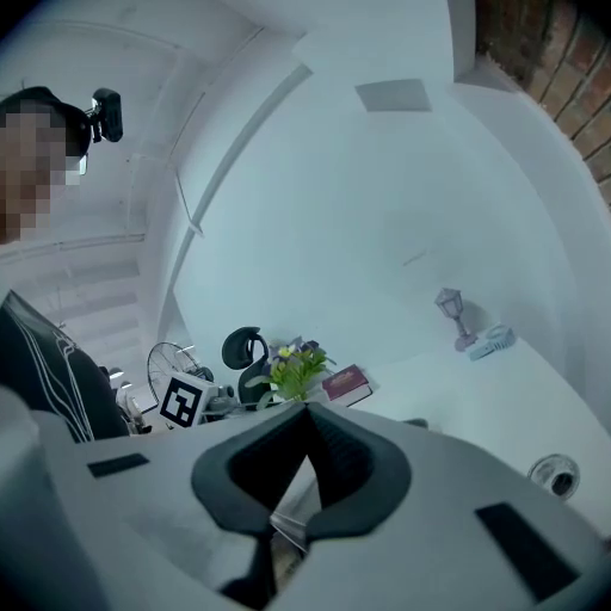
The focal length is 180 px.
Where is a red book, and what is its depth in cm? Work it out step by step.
Pixel: (346, 387)
Opposite edges: (329, 396), (365, 377)
Apparent size = √((365 - 329)² + (396 - 377)²) = 41 px
Physical size ≈ 12.9 cm
Depth = focal length × physical size / apparent size = 180 × 12.9 / 41 = 56.6 cm
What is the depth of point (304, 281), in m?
0.762
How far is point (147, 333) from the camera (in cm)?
304.8
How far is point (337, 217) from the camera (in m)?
0.628
